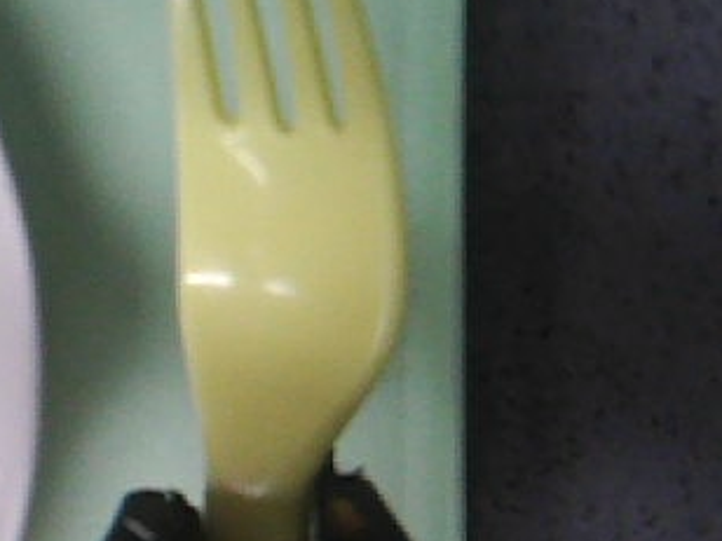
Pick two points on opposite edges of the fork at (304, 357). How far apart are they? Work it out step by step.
Actual size ~ 1.9 cm
Edge pixels: (185, 358), (387, 357)
Size in pixels = sqrt((387 - 185)**2 + (358 - 357)**2) = 202 px
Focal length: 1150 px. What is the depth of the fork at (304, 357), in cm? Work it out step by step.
Distance from the camera = focal length * actual size / size in pixels = 1150 * 1.9 / 202 = 10.8 cm
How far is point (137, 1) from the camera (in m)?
0.211
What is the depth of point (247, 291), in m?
0.111
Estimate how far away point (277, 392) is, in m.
0.110
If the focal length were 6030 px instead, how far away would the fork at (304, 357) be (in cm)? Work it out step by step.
Distance from the camera = focal length * actual size / size in pixels = 6030 * 1.9 / 202 = 56.7 cm
